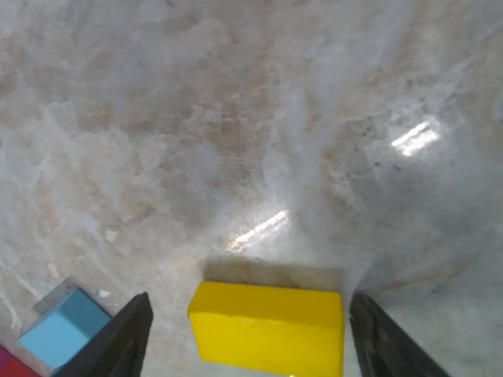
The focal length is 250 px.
Work out how much the end effector should move sideways and vertically to point at the orange block located at (23,376). Give it in inches. Answer: 7.1 inches left; 5.4 inches down
Report fingertip-to-yellow block located at (274,330) range. Give it in inches. Answer: 0.4 inches
gripper pushed 0.7 inches where it points... still short of the orange block located at (23,376)? True or false? Answer: True
